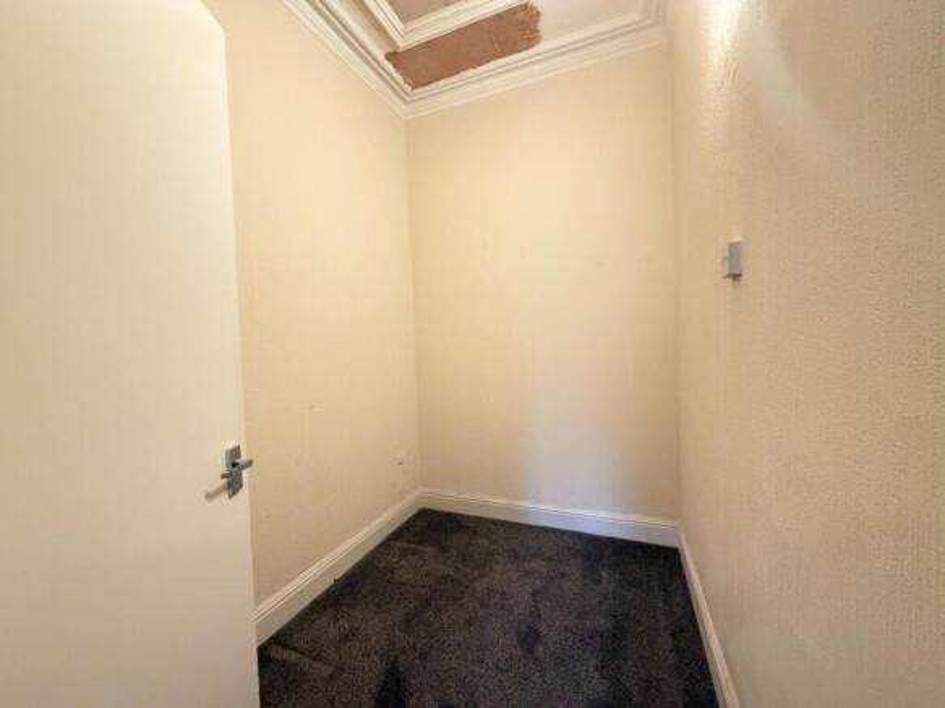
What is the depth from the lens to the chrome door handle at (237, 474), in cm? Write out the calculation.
Opposite edges: (239, 444), (230, 498)
Physical size across the line of sight: about 11.8 cm
Size in pixels = sqrt((239 - 230)^2 + (498 - 444)^2) = 55 px
Focal length: about 380 px
Distance from the camera = focal length * physical size / size in pixels = 380 * 11.8 / 55 = 81.5 cm
